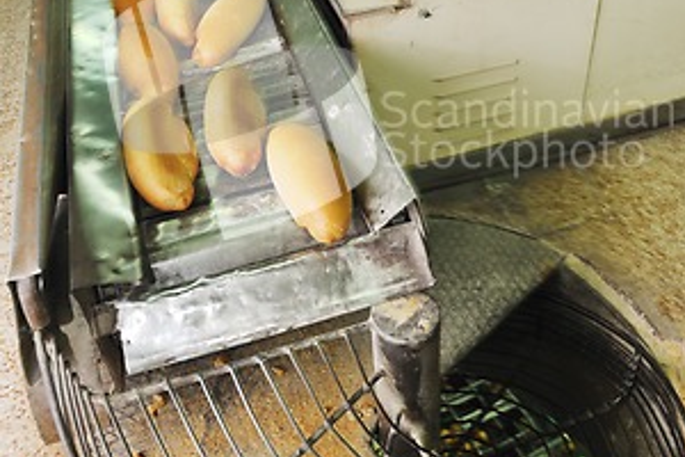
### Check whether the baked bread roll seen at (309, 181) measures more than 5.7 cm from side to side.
yep

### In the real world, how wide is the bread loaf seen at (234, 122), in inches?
3.7

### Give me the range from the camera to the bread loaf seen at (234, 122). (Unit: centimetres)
154.3

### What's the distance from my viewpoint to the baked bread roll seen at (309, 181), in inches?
56.5

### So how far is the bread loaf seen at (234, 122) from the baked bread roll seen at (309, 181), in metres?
0.183

